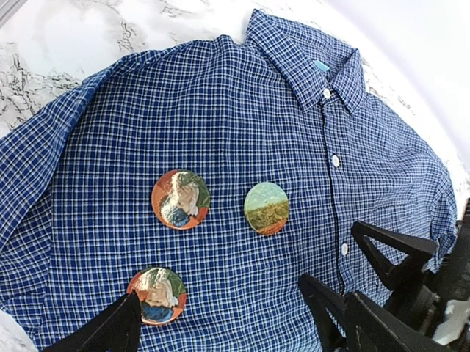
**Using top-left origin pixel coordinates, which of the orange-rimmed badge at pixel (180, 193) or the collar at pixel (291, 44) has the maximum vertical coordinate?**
the orange-rimmed badge

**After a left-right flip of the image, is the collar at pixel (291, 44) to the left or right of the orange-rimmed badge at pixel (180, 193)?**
left

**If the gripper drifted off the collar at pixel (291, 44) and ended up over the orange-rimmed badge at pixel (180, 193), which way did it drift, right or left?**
left

